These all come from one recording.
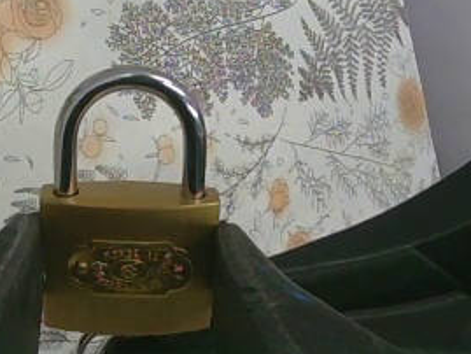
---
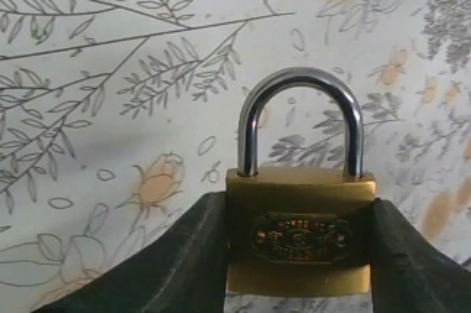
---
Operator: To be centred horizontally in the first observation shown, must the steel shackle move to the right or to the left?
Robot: right
